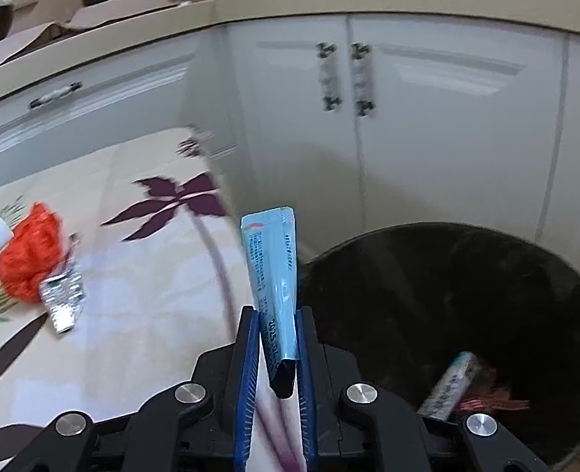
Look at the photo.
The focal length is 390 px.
Input: From this vantage point, how far off is the point at (10,404), in millimeters? No need to be exact. Return JSON.
Output: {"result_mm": 159}
Input: Work out which of the point at (128,92) and the point at (271,441) is closer to the camera. Return JSON.
Output: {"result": "point at (271,441)"}
Input: what depth is the point at (277,189) at
Answer in millimeters. No need to be exact. Return JSON.
Output: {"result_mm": 966}
Input: Camera-to-point at (280,206) range, in millimeters? No need to be exact. Return JSON.
Output: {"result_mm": 993}
Input: Which is the far one, the point at (424,410) or the point at (184,295)? Return JSON.
Output: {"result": "point at (424,410)"}
